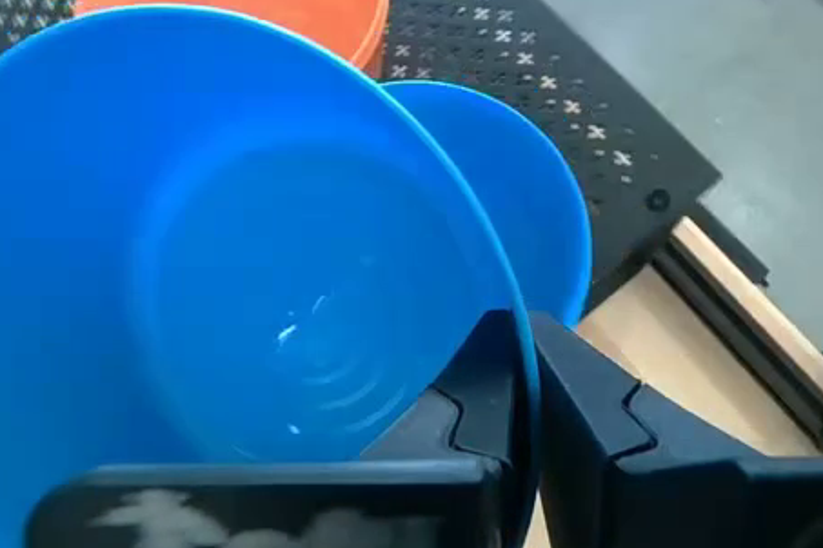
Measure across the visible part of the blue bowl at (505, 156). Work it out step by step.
Physical size ~ 8.3 cm
Opposite edges: (448, 84), (585, 294)
Apparent size = sqrt((585 - 448)**2 + (294 - 84)**2) = 251 px
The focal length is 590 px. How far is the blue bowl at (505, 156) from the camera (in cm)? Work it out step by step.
Distance = focal length * physical size / apparent size = 590 * 8.3 / 251 = 19.5 cm
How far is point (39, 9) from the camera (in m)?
0.29
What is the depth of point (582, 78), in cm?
26.3
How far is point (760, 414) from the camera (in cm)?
36.6
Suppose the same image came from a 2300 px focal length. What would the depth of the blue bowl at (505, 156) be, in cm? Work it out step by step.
Distance = focal length * physical size / apparent size = 2300 * 8.3 / 251 = 76.1 cm
